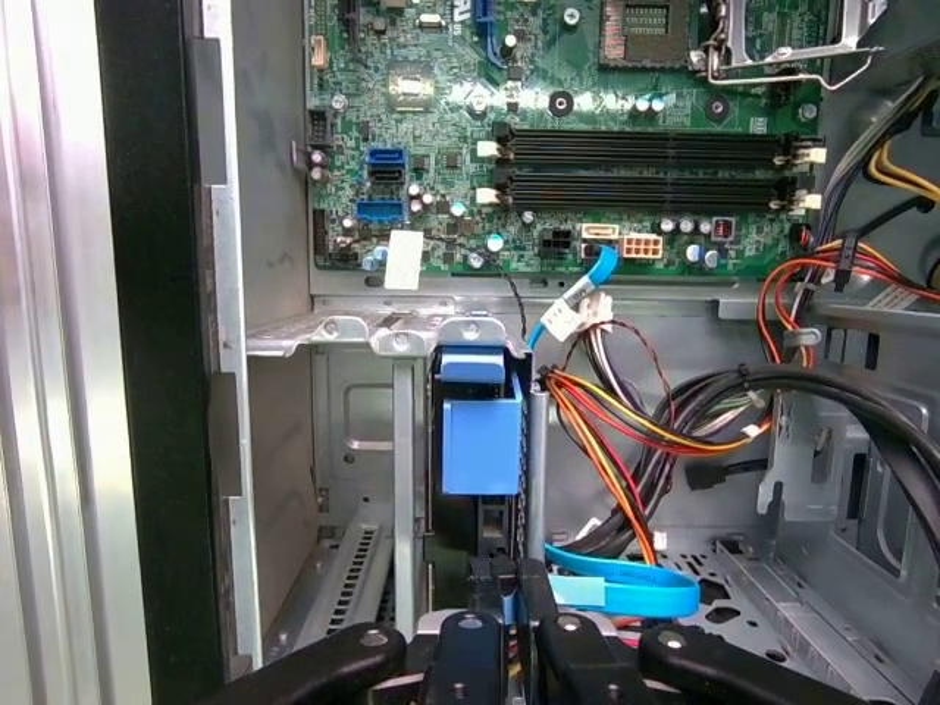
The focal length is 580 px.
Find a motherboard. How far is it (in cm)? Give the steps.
Pixel: (523, 135)
Endpoints: (307, 138), (815, 138)
Size in pixels = 815 - 307 = 508 px
Real size ≈ 23.8 cm
Depth = focal length * real size / size in pixels = 580 * 23.8 / 508 = 27.2 cm
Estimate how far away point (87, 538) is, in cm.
32.7
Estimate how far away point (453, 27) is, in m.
0.270
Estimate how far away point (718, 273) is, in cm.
29.0
